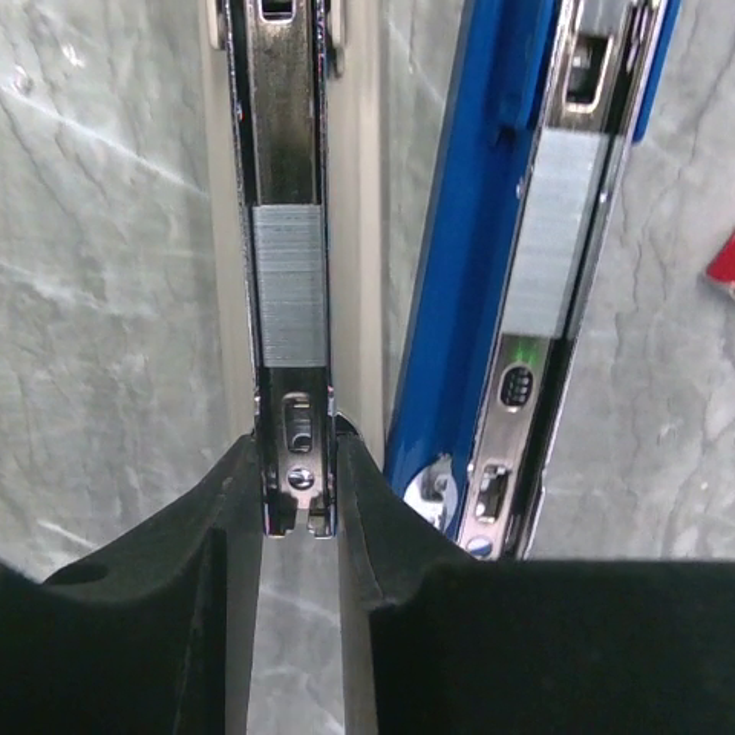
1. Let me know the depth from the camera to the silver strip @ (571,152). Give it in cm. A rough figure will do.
12 centimetres
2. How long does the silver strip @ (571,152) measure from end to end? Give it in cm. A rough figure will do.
4 centimetres
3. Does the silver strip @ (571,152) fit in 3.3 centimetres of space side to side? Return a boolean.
True
